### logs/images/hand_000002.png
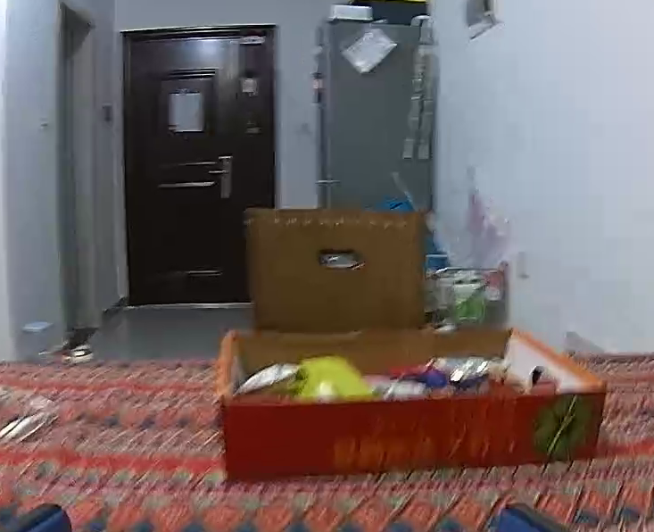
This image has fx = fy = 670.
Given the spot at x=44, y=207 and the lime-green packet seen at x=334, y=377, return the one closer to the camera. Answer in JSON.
{"result": "lime-green packet seen at x=334, y=377"}
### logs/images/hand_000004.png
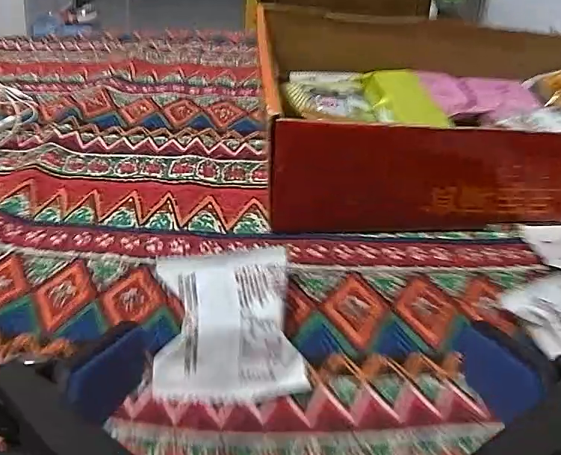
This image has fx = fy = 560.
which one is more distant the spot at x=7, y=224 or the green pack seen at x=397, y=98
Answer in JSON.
{"result": "green pack seen at x=397, y=98"}
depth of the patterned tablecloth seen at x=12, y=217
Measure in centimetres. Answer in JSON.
{"result_cm": 31}
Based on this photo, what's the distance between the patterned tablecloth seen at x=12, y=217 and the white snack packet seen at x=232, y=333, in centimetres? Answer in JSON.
{"result_cm": 17}
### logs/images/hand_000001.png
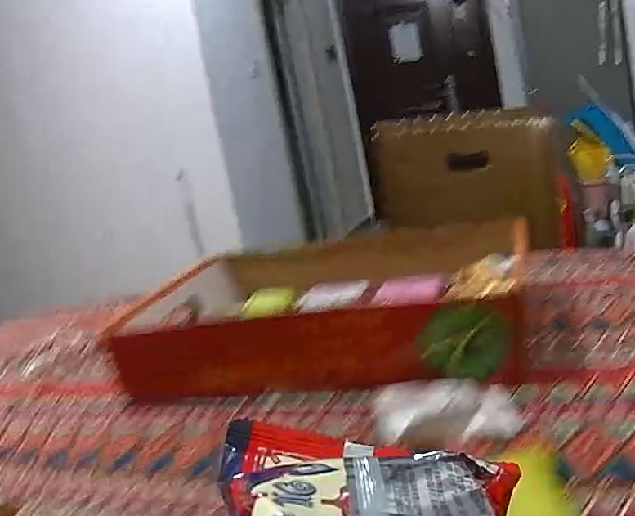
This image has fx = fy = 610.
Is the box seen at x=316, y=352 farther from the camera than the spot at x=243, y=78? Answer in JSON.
{"result": false}
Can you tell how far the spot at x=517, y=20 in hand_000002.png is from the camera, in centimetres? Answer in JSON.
{"result_cm": 210}
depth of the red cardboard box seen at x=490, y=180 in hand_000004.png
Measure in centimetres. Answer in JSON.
{"result_cm": 30}
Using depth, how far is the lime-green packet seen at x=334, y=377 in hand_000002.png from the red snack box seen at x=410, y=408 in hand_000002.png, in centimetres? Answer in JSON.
{"result_cm": 13}
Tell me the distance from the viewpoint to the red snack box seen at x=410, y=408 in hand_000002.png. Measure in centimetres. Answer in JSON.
{"result_cm": 51}
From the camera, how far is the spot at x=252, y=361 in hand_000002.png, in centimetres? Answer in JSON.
{"result_cm": 72}
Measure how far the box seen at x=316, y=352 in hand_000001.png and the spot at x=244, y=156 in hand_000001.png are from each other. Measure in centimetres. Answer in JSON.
{"result_cm": 291}
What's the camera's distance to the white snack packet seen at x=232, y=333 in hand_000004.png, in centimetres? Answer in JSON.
{"result_cm": 23}
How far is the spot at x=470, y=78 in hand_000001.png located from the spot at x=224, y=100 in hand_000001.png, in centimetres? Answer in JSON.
{"result_cm": 232}
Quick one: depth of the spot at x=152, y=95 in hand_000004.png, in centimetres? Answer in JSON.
{"result_cm": 45}
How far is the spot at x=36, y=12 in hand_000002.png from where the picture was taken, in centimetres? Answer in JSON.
{"result_cm": 301}
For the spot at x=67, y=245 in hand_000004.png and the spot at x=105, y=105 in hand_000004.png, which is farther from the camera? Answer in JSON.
{"result": "spot at x=105, y=105 in hand_000004.png"}
